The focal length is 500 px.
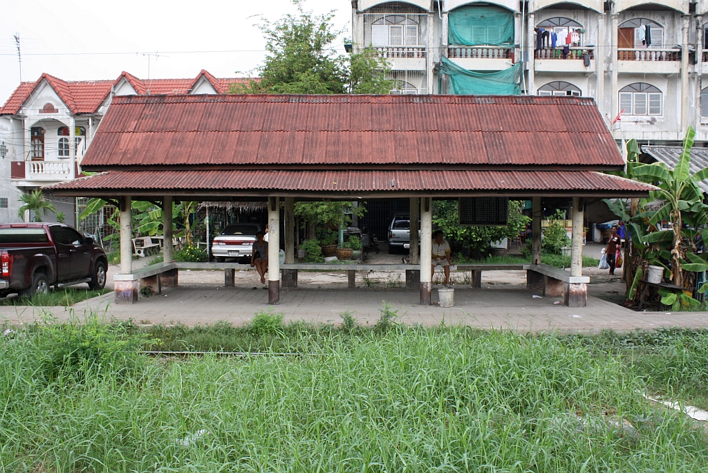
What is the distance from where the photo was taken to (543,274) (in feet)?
42.8

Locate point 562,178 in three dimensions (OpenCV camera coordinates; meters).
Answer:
(4.49, -1.26, 10.80)

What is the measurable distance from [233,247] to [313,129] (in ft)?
28.0

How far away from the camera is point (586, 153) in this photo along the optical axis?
37.8 ft

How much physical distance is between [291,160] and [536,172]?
552 cm

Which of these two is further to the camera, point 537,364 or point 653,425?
point 537,364

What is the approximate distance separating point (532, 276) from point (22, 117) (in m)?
25.7

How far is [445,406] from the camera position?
202 inches

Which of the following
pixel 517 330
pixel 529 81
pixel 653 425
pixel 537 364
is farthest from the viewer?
pixel 529 81

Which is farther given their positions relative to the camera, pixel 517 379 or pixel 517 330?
pixel 517 330

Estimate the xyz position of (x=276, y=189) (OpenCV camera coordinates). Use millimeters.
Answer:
(-1584, -964, 10219)

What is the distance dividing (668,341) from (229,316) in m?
7.99

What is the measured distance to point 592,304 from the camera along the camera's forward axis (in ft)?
38.1

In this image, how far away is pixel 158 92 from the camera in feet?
90.2

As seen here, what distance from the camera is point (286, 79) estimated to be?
1933 centimetres

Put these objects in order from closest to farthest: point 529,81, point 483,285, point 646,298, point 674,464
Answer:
point 674,464, point 646,298, point 483,285, point 529,81

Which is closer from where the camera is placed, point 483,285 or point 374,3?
point 483,285

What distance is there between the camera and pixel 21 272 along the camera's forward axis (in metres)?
11.0

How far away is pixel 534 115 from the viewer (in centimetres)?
1256

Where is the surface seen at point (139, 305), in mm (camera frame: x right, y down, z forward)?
(-4825, 1562, 11281)

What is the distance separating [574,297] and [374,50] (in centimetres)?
1505

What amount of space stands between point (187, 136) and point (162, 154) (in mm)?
820

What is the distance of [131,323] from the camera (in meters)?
8.76
